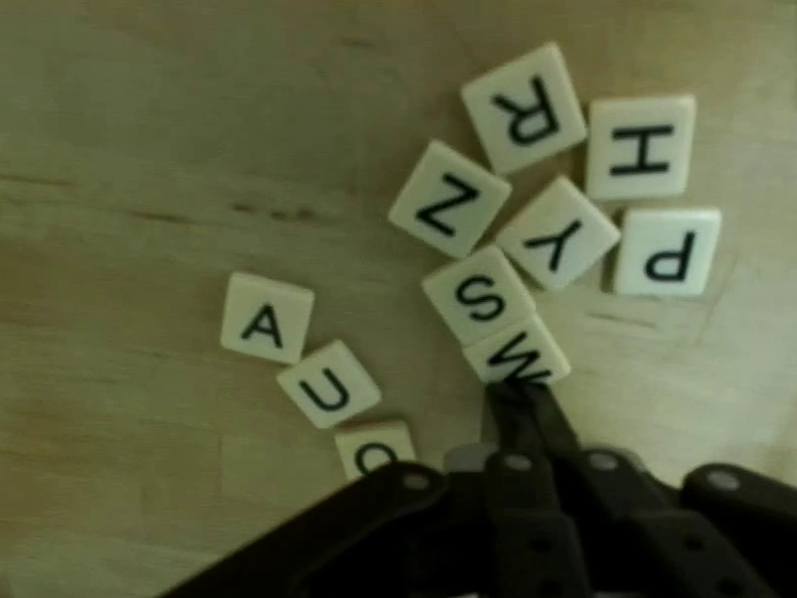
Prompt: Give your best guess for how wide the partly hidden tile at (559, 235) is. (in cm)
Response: About 1.9 cm

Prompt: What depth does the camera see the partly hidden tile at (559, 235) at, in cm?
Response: About 14.9 cm

